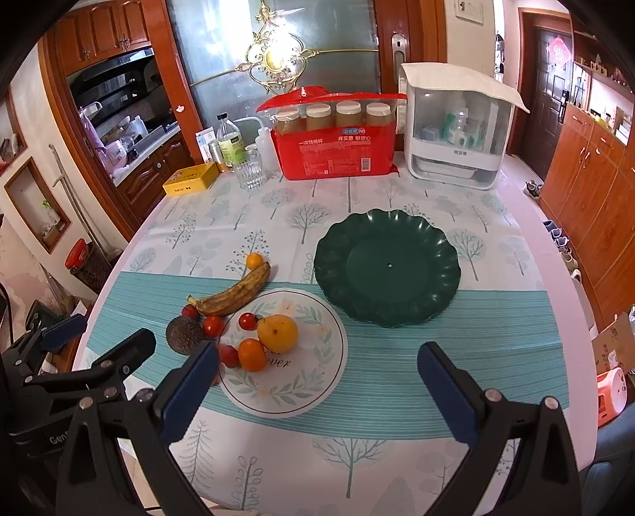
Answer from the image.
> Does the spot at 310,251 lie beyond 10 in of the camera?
Yes.
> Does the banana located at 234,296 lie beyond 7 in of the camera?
Yes.
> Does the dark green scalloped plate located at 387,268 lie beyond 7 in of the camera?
Yes.
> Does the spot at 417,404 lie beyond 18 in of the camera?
No.
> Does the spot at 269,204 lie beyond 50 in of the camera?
No.
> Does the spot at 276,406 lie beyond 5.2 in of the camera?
Yes.
